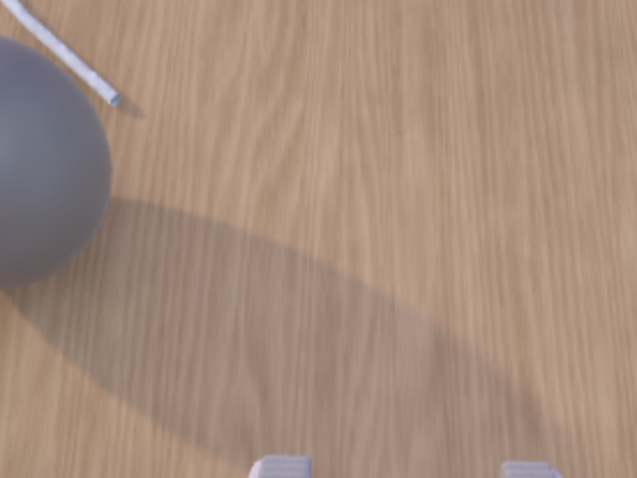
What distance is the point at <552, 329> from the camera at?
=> 243 mm
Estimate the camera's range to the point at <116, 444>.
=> 213 mm
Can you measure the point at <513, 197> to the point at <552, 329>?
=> 48 mm
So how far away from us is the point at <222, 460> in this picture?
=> 214 mm
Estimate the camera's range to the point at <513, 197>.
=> 265 mm
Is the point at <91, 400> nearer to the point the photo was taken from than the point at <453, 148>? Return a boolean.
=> True
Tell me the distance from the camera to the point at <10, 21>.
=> 278 mm
